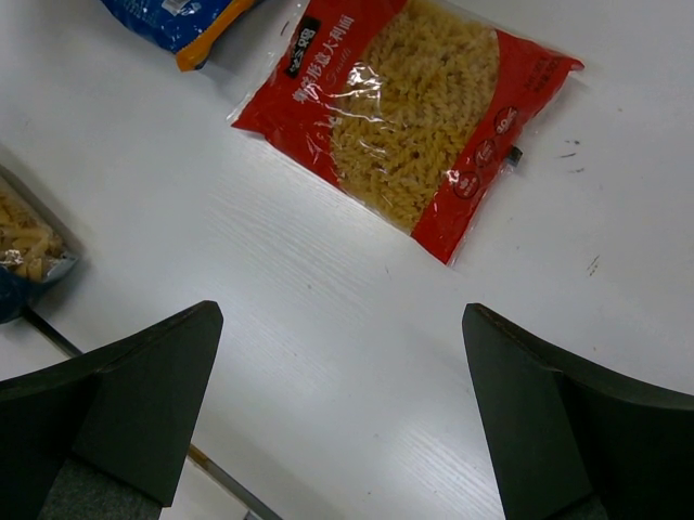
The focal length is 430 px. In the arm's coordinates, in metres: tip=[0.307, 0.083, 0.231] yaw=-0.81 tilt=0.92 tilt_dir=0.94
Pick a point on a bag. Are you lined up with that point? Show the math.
Bag: pixel (403, 100)
Spot straight below the gripper: (411, 288)
Offset right in the picture ≈ 0.000 m
Offset up in the picture ≈ 0.144 m
Picture right, in the arm's axes = (cos(yaw), sin(yaw)) = (cos(-0.81), sin(-0.81)) = (0.689, -0.724)
Picture up, in the arm's axes = (-sin(yaw), cos(yaw)) = (0.724, 0.689)
Move = offset right × picture right + offset up × picture up = 0.000 × (0.689, -0.724) + 0.144 × (0.724, 0.689) = (0.104, 0.099) m
Goal = tip + move = (0.307, 0.083) + (0.104, 0.099) = (0.411, 0.182) m
Distance to move = √(0.104² + 0.099²) = 0.144 m
Lined up (within 0.02 m)? 0.144 ≥ 0.02, so no
